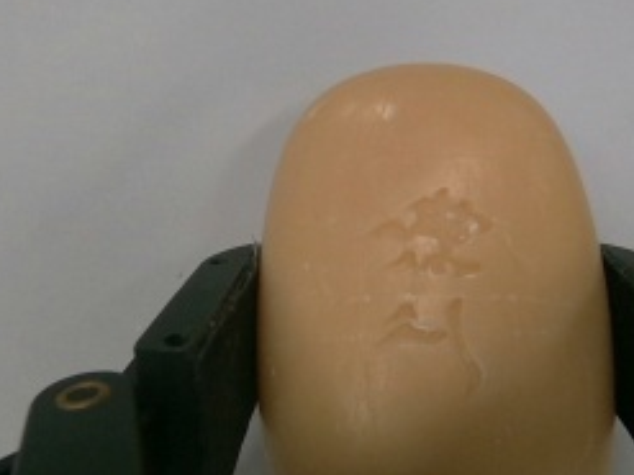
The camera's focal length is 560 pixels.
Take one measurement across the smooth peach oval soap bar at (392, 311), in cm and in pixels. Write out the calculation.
Physical size ≈ 5.2 cm
Edge pixels: (260, 311), (607, 311)
Apparent size = 607 - 260 = 347 px
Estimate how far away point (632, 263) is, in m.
0.087
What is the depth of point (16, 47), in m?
0.140
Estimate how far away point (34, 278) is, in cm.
12.1
